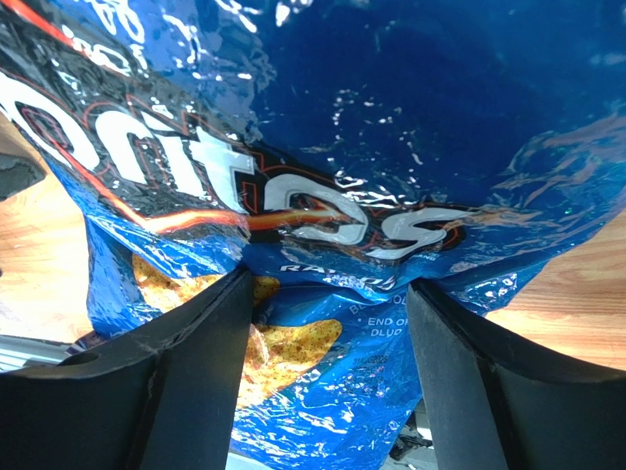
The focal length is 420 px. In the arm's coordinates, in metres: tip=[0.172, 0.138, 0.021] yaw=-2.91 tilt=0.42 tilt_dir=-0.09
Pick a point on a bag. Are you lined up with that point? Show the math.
Bag: pixel (362, 145)
Going straight down, the gripper lands at: (333, 282)
Offset right in the image ≈ 0.017 m
Offset up in the image ≈ 0.072 m
Image right, in the arm's axes = (cos(yaw), sin(yaw)) = (cos(-2.91), sin(-2.91)) = (-0.973, -0.230)
Image up, in the arm's axes = (-sin(yaw), cos(yaw)) = (0.230, -0.973)
Move = offset right × image right + offset up × image up = 0.017 × (-0.973, -0.230) + 0.072 × (0.230, -0.973) = (0.000, -0.074) m
Target = tip + move = (0.172, 0.138) + (0.000, -0.074) = (0.172, 0.064) m
Distance to move = √(0.000² + (-0.074)²) = 0.074 m
Lined up (within 0.02 m)? 0.074 ≥ 0.02, so no
